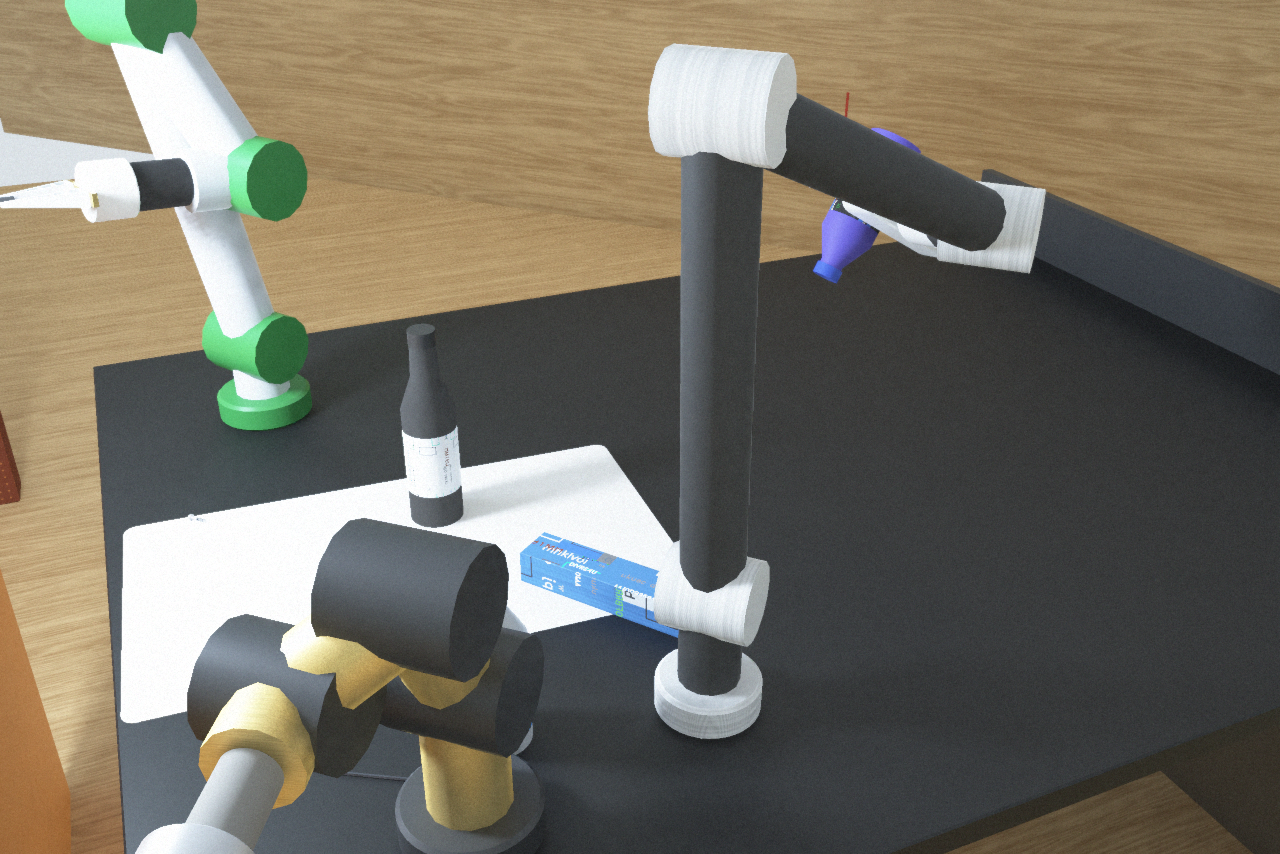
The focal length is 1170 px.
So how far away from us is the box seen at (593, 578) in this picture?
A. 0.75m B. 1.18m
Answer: B.
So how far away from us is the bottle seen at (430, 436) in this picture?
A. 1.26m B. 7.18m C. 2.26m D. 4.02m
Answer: A.
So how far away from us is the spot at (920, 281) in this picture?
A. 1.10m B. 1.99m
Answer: B.
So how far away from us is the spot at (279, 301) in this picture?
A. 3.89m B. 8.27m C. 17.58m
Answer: A.
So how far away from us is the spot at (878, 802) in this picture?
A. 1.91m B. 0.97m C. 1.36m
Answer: B.
